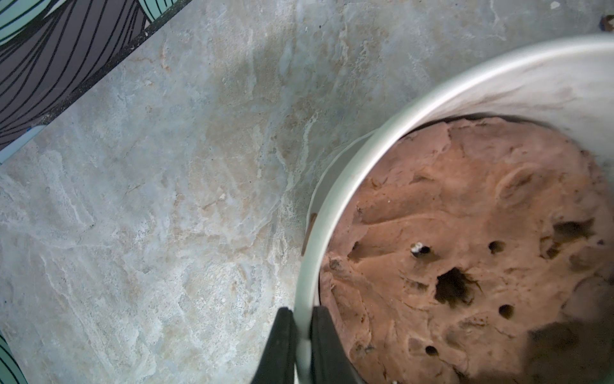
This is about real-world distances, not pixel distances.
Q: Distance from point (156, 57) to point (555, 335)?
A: 42.7 cm
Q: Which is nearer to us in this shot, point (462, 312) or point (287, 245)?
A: point (462, 312)
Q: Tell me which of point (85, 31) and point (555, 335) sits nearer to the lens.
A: point (555, 335)
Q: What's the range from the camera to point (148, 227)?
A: 28.0 cm
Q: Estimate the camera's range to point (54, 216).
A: 29.9 cm
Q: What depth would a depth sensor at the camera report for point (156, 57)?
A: 27.7 cm
